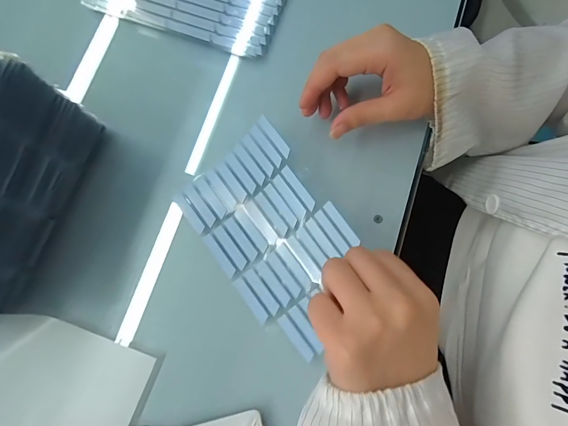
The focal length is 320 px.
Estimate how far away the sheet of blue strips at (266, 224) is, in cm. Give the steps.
Opposite edges: (191, 182), (321, 352)
Physical size: about 18.0 cm
Size in the image = sqrt((321 - 191)^2 + (352 - 182)^2) = 214 px
Distance = focal length * physical size / size in the image = 320 * 18.0 / 214 = 26.9 cm
